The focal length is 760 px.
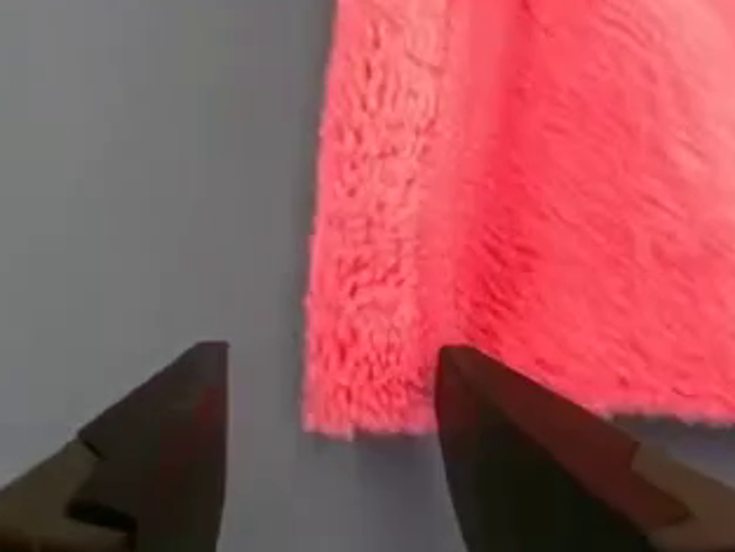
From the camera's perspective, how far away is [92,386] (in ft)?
0.479

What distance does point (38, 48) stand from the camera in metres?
0.169

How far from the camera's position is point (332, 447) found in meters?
0.146

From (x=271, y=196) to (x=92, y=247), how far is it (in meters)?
0.039

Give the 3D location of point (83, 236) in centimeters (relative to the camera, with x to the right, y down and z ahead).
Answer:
(-6.1, -0.8, 15.5)

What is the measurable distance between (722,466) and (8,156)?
0.513ft

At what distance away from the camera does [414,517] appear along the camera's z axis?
14.4 centimetres

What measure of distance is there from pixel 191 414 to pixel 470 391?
0.109 ft

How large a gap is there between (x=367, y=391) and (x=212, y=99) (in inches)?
2.92

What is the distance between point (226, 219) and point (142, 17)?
57 millimetres

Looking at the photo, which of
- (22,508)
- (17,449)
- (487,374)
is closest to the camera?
(22,508)

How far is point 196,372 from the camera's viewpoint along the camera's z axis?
0.091m

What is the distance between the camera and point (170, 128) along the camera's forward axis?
164mm

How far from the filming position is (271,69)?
6.73 inches

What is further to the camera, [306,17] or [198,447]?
[306,17]

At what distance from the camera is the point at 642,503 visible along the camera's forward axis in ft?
0.219

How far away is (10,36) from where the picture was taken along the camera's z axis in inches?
6.65

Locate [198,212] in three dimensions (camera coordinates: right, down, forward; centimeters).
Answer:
(-3.6, -1.3, 15.9)

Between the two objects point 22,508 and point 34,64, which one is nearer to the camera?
point 22,508

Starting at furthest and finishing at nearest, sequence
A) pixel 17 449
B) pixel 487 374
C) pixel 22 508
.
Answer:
pixel 17 449, pixel 487 374, pixel 22 508

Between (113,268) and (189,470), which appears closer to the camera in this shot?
(189,470)

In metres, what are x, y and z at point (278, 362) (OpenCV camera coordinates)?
(-0.018, 0.017, 0.150)
